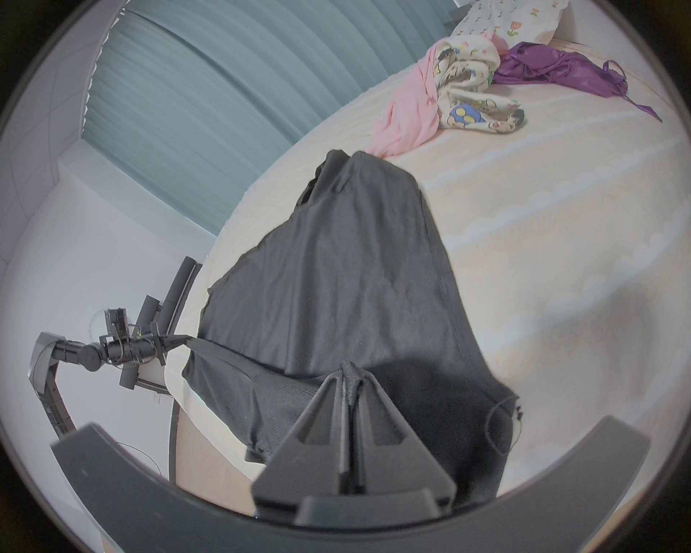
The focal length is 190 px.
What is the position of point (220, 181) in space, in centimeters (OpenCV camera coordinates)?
(-129.2, -98.5, 159.1)

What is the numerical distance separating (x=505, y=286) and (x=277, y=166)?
3.644 feet

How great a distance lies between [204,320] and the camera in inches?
16.42

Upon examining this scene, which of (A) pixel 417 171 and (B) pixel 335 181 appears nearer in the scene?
(A) pixel 417 171

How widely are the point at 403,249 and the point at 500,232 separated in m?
0.077

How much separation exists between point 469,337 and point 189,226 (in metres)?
2.831

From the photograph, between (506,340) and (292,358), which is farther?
(292,358)

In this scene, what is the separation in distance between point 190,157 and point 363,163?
213.0cm

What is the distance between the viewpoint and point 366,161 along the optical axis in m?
0.219

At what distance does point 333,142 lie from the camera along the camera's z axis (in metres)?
0.462

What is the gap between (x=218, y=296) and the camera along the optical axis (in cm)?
42.1

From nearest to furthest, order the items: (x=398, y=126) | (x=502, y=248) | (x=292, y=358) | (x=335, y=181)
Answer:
1. (x=502, y=248)
2. (x=292, y=358)
3. (x=398, y=126)
4. (x=335, y=181)

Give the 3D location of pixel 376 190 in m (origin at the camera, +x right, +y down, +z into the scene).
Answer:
(0.035, -0.094, 0.193)

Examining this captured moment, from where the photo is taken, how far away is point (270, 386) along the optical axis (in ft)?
0.472

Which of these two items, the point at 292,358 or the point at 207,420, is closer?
the point at 292,358

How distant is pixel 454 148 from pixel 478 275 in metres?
0.164

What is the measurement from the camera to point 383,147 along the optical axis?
0.233m

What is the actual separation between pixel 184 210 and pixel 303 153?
2.168 meters

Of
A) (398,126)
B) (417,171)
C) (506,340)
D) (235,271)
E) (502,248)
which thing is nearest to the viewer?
(506,340)

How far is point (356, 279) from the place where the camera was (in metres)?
0.166

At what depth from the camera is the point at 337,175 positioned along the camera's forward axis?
0.292m

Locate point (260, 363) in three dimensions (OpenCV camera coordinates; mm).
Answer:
(-96, 99, 190)

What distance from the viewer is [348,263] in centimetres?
18.1
